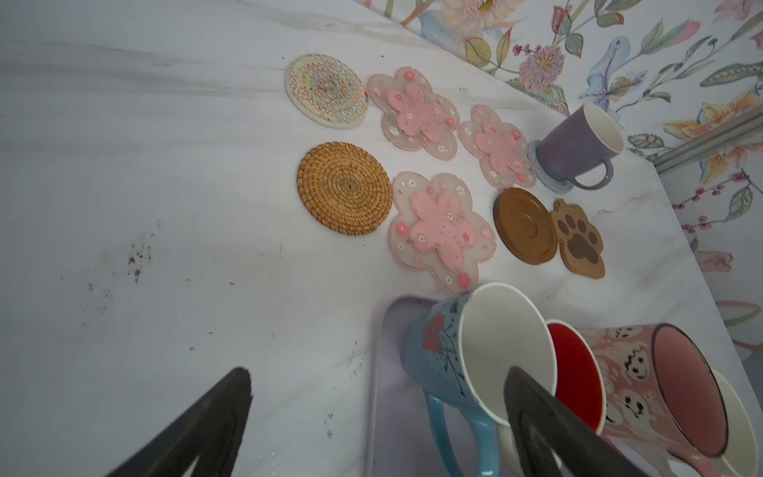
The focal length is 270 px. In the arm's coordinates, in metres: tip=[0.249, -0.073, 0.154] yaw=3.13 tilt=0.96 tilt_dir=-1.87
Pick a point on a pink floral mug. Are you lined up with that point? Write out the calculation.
Pink floral mug: pixel (666, 410)
Where the gripper would land if lowered vertically: (307, 376)
Gap right in the picture ≈ 0.236 m
Gap up in the picture ≈ -0.022 m
Picture right, in the arm's axes = (cos(yaw), sin(yaw)) = (cos(3.13), sin(3.13)) = (-1.000, 0.012)
Picture up, in the arm's axes = (-sin(yaw), cos(yaw)) = (-0.012, -1.000)
Move = gap right * picture right + gap up * picture up = 0.236 * (-1.000, 0.012) + (-0.022) * (-0.012, -1.000) = (-0.236, 0.025) m
Target = tip + move = (0.249, -0.073) + (-0.236, 0.025) = (0.013, -0.048) m
Distance to move = sqrt((-0.236)^2 + 0.025^2) = 0.237 m
Lined up (within 0.02 m)? 0.237 >= 0.02, so no
